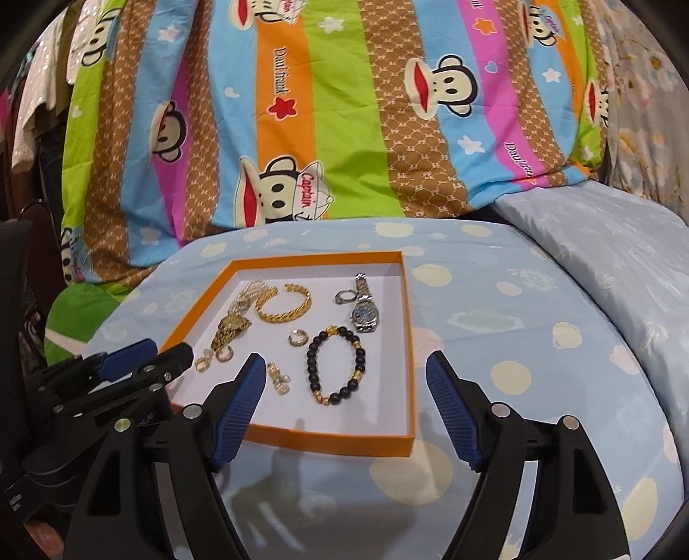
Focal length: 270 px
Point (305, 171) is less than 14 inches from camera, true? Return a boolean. False
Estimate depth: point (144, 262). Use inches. 20.7
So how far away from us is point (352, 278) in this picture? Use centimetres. 30.4
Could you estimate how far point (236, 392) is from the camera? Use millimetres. 82
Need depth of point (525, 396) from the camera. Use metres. 0.152
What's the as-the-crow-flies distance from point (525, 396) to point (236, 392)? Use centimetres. 18.8
